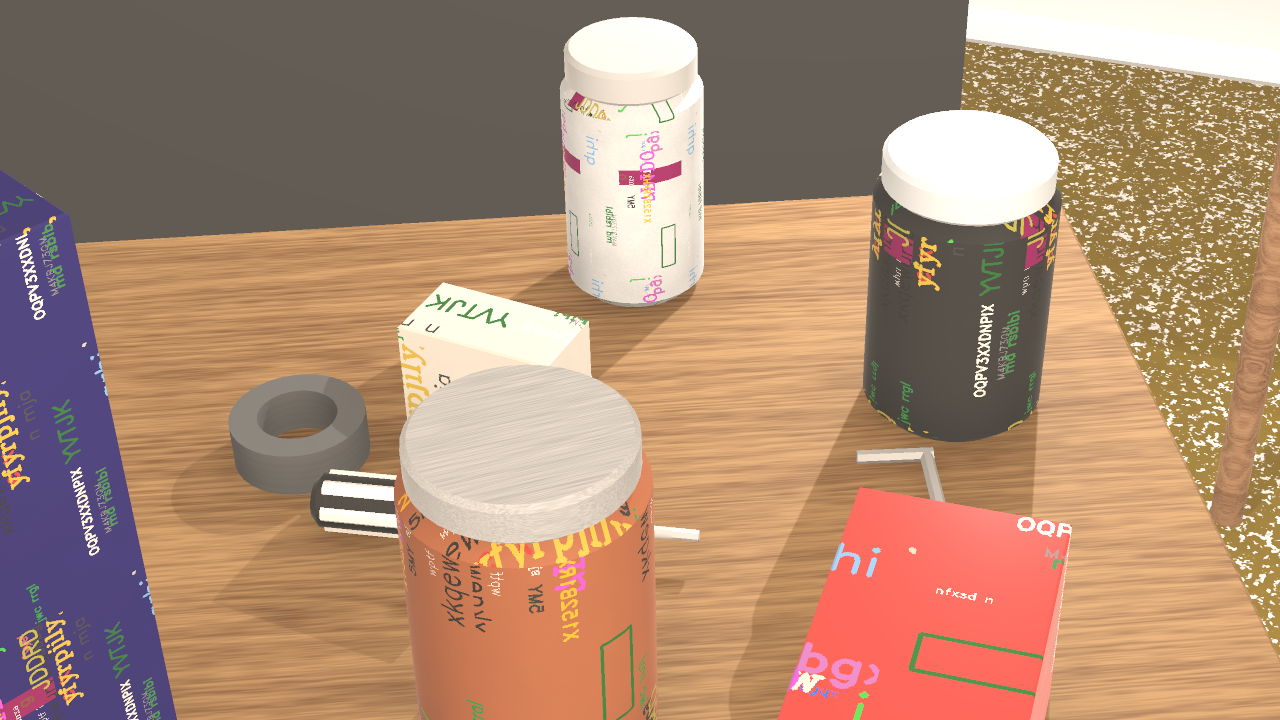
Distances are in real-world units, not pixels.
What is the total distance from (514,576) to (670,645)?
137 mm

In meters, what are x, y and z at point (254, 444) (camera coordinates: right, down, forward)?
(-0.151, 0.033, 0.798)

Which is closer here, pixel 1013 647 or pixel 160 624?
pixel 1013 647

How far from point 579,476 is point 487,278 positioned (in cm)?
33.2

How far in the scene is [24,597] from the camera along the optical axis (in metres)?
0.598

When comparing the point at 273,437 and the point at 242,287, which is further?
the point at 242,287

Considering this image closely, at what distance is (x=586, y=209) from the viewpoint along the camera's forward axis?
0.877 m

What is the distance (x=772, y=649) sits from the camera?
2.381 ft

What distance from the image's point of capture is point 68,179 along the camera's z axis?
3.941 feet

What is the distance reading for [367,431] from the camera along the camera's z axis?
32.21 inches

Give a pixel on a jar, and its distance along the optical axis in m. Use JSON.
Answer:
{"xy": [528, 549], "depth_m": 0.604}

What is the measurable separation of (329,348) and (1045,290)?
1.006 feet

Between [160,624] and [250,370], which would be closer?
[160,624]

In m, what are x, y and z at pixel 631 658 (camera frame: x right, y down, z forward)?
(-0.003, 0.095, 0.647)

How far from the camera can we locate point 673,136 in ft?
2.802

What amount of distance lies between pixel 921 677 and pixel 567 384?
0.468 ft

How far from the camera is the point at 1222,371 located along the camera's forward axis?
1985mm

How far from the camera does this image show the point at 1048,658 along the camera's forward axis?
644 mm
